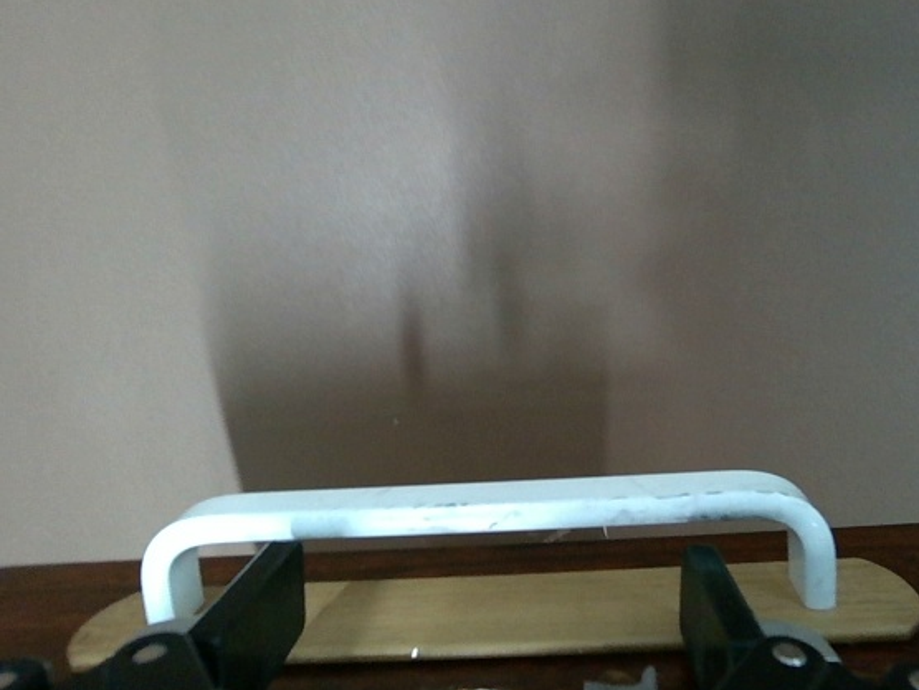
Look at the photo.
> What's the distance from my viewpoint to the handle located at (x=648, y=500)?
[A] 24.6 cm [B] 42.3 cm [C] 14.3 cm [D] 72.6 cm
[C] 14.3 cm
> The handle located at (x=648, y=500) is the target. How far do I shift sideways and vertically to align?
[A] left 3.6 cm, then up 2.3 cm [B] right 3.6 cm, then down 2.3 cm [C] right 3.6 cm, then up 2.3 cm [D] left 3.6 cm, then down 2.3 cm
[C] right 3.6 cm, then up 2.3 cm
